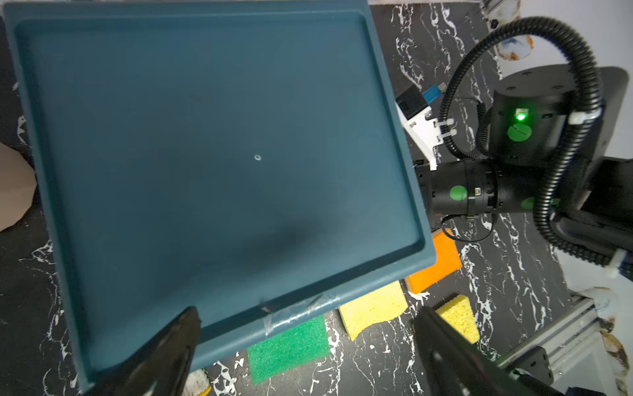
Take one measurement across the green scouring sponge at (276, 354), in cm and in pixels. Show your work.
Real size ~ 11.4 cm
Opposite edges: (249, 366), (327, 334)
Size in pixels = sqrt((327 - 249)**2 + (366 - 334)**2) = 84 px
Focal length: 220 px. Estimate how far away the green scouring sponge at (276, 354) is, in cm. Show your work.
Distance from the camera = focal length * real size / size in pixels = 220 * 11.4 / 84 = 29.9 cm
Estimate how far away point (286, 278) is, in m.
0.124
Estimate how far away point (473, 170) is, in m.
0.224
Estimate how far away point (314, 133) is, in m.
0.142
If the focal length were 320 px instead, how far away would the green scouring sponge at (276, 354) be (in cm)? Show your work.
Distance from the camera = focal length * real size / size in pixels = 320 * 11.4 / 84 = 43.4 cm
